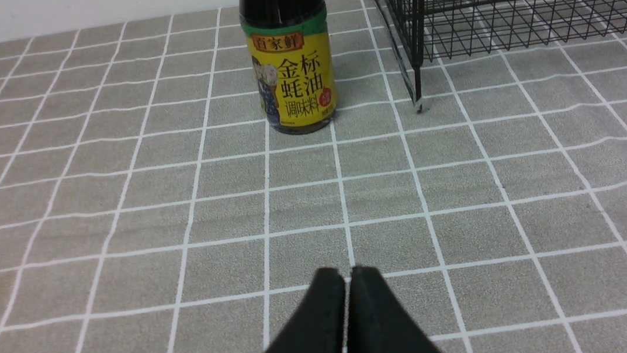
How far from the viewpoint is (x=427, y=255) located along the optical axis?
0.935ft

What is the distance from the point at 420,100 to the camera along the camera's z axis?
373 mm

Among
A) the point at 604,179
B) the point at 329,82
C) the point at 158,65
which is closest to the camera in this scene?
the point at 604,179

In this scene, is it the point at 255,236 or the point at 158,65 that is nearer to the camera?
the point at 255,236

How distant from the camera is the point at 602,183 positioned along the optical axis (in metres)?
0.31

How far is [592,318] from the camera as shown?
0.25m

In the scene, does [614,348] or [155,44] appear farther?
[155,44]

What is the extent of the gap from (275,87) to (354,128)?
0.211 ft

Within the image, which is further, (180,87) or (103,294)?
(180,87)

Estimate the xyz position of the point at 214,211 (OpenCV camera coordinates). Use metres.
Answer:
(-0.061, 0.022, 0.330)

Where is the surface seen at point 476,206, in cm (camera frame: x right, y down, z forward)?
(9.5, 1.7, 30.6)

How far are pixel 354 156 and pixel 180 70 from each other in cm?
19.8

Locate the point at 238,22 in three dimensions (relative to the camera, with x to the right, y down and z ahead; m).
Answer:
(-0.073, -0.150, 0.519)

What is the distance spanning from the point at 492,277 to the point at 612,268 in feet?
0.20

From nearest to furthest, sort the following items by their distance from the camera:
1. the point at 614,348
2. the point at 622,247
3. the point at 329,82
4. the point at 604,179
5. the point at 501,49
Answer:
the point at 614,348
the point at 622,247
the point at 604,179
the point at 329,82
the point at 501,49

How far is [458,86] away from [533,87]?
53mm

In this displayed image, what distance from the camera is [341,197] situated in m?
0.32

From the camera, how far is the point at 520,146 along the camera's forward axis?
0.34m

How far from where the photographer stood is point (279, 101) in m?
0.35

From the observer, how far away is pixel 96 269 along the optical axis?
1.007 feet

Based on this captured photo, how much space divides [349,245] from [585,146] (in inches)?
6.59

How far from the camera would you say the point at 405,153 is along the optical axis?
0.35m

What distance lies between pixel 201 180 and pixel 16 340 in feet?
0.44
